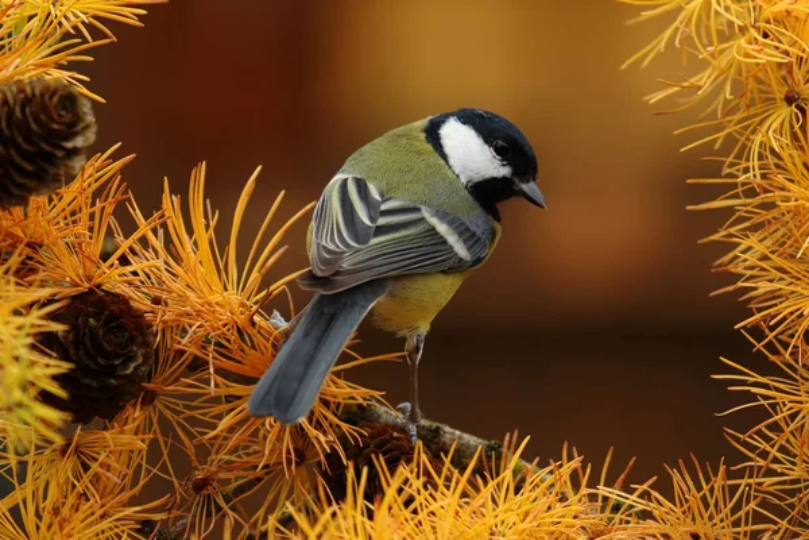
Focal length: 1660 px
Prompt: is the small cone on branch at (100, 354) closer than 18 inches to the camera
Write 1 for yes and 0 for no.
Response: 1

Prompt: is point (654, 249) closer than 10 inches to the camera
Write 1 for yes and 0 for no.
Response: 0

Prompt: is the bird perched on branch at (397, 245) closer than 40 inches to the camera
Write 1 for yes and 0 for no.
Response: 1

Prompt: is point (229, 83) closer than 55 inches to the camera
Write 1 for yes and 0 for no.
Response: 1

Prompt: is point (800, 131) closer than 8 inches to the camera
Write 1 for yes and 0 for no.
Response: 0

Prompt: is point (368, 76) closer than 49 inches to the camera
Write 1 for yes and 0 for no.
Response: 1

